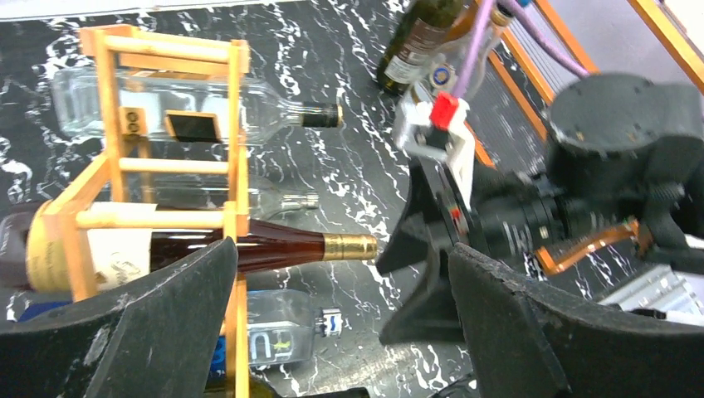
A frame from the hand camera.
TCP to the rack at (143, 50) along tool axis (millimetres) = 206
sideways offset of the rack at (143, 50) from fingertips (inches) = 7 to the left
